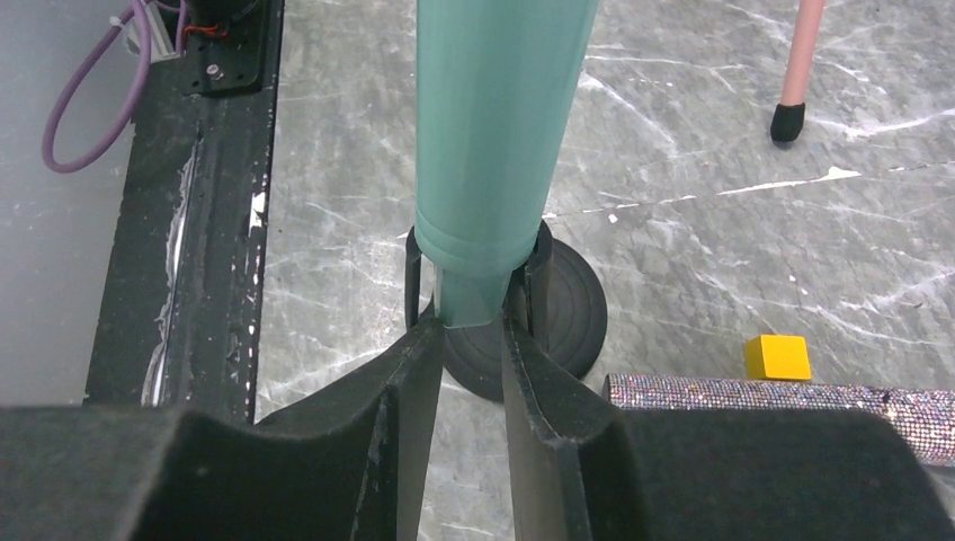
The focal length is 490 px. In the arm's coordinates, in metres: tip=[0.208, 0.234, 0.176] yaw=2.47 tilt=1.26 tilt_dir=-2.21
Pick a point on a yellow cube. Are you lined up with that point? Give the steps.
Yellow cube: pixel (777, 354)
Where the gripper would land if it went straight down: (467, 329)
Offset right in the image ≈ 0.159 m
Offset up in the image ≈ 0.022 m, ignoring height (the point only appears below the landing spot because of the viewpoint)
Image right, in the arm's axes = (cos(yaw), sin(yaw)) = (cos(2.47), sin(2.47)) = (-0.783, 0.622)
Image up, in the arm's axes = (-sin(yaw), cos(yaw)) = (-0.622, -0.783)
Move = offset right × image right + offset up × image up = 0.159 × (-0.783, 0.622) + 0.022 × (-0.622, -0.783) = (-0.138, 0.082) m
Target = tip + move = (0.208, 0.234) + (-0.138, 0.082) = (0.070, 0.316) m
Distance to move = √((-0.138)² + 0.082²) = 0.161 m
Lined up (within 0.02 m)? 0.161 ≥ 0.02, so no
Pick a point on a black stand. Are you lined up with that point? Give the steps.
Black stand: pixel (574, 298)
Where the gripper would land if it went straight down: (467, 329)
Offset right in the image ≈ 0.048 m
Offset up in the image ≈ 0.065 m
Image right, in the arm's axes = (cos(yaw), sin(yaw)) = (cos(2.47), sin(2.47)) = (-0.783, 0.622)
Image up, in the arm's axes = (-sin(yaw), cos(yaw)) = (-0.622, -0.783)
Move = offset right × image right + offset up × image up = 0.048 × (-0.783, 0.622) + 0.065 × (-0.622, -0.783) = (-0.078, -0.021) m
Target = tip + move = (0.208, 0.234) + (-0.078, -0.021) = (0.130, 0.213) m
Distance to move = √((-0.078)² + (-0.021)²) = 0.081 m
Lined up (within 0.02 m)? 0.081 ≥ 0.02, so no
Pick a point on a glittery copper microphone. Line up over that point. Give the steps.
Glittery copper microphone: pixel (917, 410)
Where the gripper would land if it went straight down: (467, 329)
Offset right in the image ≈ 0.213 m
Offset up in the image ≈ -0.012 m
Image right, in the arm's axes = (cos(yaw), sin(yaw)) = (cos(2.47), sin(2.47)) = (-0.783, 0.622)
Image up, in the arm's axes = (-sin(yaw), cos(yaw)) = (-0.622, -0.783)
Move = offset right × image right + offset up × image up = 0.213 × (-0.783, 0.622) + (-0.012) × (-0.622, -0.783) = (-0.159, 0.142) m
Target = tip + move = (0.208, 0.234) + (-0.159, 0.142) = (0.049, 0.376) m
Distance to move = √((-0.159)² + 0.142²) = 0.213 m
Lined up to begin with (within 0.02 m)? 0.213 ≥ 0.02, so no
